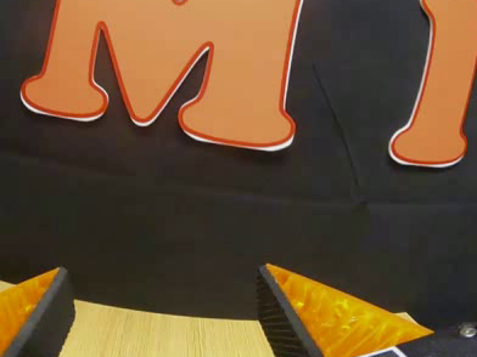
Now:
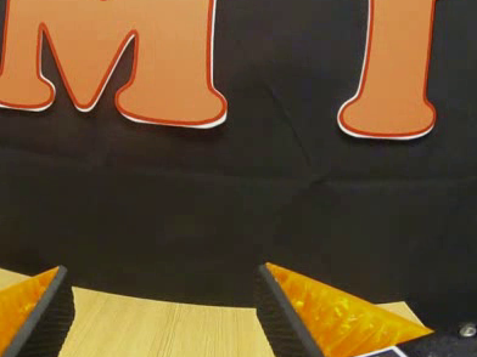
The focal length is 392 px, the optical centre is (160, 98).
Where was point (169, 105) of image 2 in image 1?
[237, 125]
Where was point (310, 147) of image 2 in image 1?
[361, 172]
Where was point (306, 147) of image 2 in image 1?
[357, 172]
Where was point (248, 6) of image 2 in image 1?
[325, 29]
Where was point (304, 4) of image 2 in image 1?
[375, 33]
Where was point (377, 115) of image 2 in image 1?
[422, 145]
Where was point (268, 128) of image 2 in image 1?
[327, 152]
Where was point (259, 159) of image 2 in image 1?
[314, 183]
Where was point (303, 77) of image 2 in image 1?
[365, 105]
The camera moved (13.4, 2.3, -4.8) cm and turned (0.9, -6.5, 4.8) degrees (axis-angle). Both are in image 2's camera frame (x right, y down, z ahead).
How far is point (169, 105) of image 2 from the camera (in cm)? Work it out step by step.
Match in image 1: (237, 125)
Lens distortion: small
Corrected for the turn = (237, 125) rotated by (-0.9, 6.5, -4.8) degrees = (287, 123)
Parallax in x = 287 − 169 = 118 px
Pixels from centre = 287 − 160 = 127 px
Depth = (focal length × move right − pixels from centre × move ahead) / parallax = (392 × 13.4 − 127 × (-4.8)) / 118 = (5252.8 − (-609.6)) / 118 = 5862.4 / 118 = 49.7 cm
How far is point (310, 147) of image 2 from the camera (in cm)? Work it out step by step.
Match in image 1: (361, 172)
Lens distortion: too large to triangulate
Estimated depth ≈ 48.3 cm
